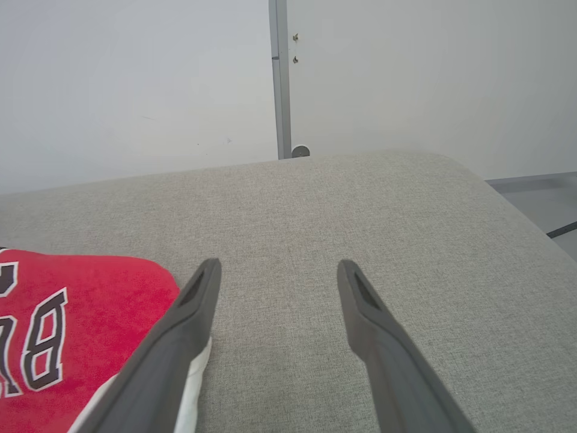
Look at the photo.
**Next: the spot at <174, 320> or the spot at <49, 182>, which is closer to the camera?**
the spot at <174, 320>

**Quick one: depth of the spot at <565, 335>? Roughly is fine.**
I'd estimate 216 millimeters.

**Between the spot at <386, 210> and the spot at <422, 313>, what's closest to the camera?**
The spot at <422, 313>, it seems.

